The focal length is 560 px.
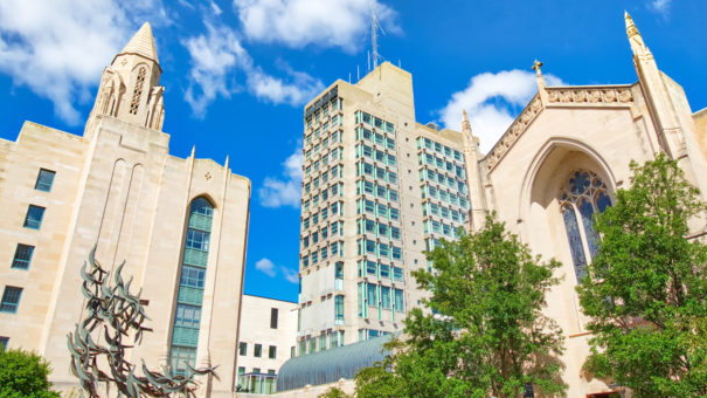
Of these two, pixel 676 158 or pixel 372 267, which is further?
pixel 372 267

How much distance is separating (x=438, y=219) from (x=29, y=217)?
4885 centimetres

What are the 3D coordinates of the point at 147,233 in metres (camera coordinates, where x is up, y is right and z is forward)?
(-2.53, -15.31, 41.46)

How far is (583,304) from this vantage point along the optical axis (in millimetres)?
18783

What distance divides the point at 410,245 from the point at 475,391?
49351 millimetres

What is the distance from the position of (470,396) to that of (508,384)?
1471mm

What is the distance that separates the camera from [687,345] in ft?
50.6

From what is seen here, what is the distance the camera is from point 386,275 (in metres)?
64.5

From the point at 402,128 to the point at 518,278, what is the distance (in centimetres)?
5647

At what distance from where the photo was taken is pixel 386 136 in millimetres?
73918

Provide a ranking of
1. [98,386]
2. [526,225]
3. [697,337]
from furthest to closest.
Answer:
[98,386] > [526,225] > [697,337]

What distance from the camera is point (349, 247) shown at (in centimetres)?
6315

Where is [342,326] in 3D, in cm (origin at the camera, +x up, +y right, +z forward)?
(-1303, -112, 5849)

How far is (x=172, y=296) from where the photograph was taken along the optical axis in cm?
4049

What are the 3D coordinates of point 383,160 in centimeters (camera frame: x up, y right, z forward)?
(495, 388, 7178)

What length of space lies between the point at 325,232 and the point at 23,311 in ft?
116

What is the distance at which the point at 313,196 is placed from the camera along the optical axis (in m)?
70.3

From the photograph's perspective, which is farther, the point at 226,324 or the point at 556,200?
the point at 226,324

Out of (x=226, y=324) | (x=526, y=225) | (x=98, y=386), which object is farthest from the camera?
(x=226, y=324)

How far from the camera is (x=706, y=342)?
14.4m

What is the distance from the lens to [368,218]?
65.8 metres

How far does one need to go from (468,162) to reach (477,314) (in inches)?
459
